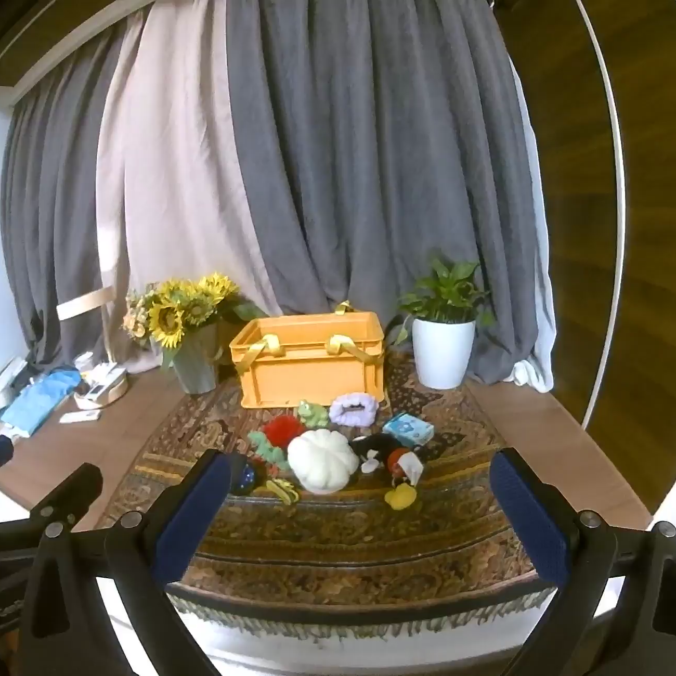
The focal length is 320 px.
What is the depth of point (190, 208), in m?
0.67
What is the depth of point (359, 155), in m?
0.59
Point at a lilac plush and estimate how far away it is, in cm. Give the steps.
Location: (352, 408)
Edge pixels: (329, 407), (376, 411)
Size in pixels = sqrt((376 - 329)^2 + (411 - 407)^2) = 47 px
Physical size ≈ 8.3 cm
Depth = focal length * physical size / size in pixels = 320 * 8.3 / 47 = 56.5 cm
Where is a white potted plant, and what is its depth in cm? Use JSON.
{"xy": [442, 351], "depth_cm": 64.3}
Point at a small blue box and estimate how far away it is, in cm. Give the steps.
Location: (407, 429)
Edge pixels: (387, 421), (429, 440)
Size in pixels = sqrt((429 - 387)^2 + (440 - 421)^2) = 46 px
Physical size ≈ 7.7 cm
Depth = focal length * physical size / size in pixels = 320 * 7.7 / 46 = 53.6 cm
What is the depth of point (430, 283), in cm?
61.3
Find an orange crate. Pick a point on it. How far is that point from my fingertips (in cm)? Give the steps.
Where the fingertips would meet: pixel (362, 445), depth ≈ 12.9 cm
Orange crate: pixel (311, 364), depth ≈ 59.5 cm
Forward = object depth - fingertip depth = 59.5 - 12.9 = 46.6 cm
Right of the fingertips ≈ -9.2 cm
Down from the fingertips ≈ -2.2 cm
Distance = sqrt(forward^2 + right^2 + down^2) = sqrt(46.6^2 + (-9.2)^2 + (-2.2)^2) = 47.6 cm
